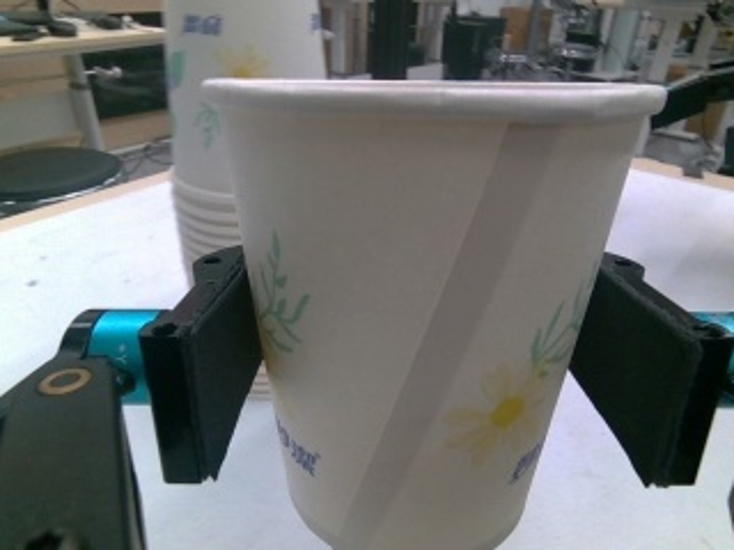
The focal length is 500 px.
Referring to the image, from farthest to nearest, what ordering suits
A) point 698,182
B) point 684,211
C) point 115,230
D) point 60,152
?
1. point 60,152
2. point 698,182
3. point 684,211
4. point 115,230

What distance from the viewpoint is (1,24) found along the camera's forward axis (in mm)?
1325

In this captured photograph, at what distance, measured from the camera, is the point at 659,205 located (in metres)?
0.46

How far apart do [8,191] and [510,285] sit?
45.92 inches

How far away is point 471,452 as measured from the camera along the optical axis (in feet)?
0.26

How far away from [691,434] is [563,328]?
2.4 centimetres

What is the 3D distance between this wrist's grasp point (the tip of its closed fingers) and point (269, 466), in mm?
128

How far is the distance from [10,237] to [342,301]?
15.59 inches

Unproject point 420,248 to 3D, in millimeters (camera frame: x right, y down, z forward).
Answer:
(7, -3, 64)

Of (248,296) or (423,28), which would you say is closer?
(248,296)

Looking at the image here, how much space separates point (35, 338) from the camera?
10.67 inches

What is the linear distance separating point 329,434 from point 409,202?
0.141 ft

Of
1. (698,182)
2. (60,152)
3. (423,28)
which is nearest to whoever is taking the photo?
(698,182)

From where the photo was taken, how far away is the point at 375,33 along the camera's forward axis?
142.5 cm

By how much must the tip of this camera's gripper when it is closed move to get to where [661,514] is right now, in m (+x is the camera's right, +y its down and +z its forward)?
(0.106, 0.086, 0.080)

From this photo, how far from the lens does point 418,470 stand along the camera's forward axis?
80 millimetres

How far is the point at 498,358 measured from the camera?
0.07m

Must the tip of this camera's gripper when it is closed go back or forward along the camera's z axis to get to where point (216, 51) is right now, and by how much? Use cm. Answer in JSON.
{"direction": "forward", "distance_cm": 5.3}

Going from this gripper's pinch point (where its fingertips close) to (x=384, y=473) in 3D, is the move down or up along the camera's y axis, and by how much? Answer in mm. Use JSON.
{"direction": "down", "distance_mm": 25}

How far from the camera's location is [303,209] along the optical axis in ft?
0.22

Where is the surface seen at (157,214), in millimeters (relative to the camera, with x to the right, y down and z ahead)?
(-172, -50, 408)

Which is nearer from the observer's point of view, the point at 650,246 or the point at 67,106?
the point at 650,246

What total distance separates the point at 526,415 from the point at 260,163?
5.8cm

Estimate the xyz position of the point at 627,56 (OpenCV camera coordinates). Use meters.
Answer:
(2.331, -1.961, 4.419)

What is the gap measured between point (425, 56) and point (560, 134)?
10.130 ft

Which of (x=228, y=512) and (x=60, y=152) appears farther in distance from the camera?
(x=60, y=152)

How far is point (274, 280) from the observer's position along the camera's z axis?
7.7 cm
